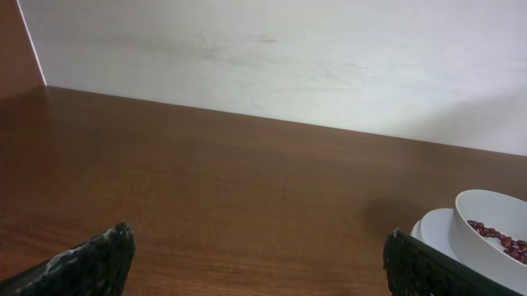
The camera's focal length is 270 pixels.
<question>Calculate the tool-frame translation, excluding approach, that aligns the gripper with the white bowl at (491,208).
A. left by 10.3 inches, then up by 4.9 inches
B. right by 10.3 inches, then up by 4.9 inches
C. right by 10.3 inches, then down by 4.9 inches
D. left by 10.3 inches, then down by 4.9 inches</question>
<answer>C.</answer>
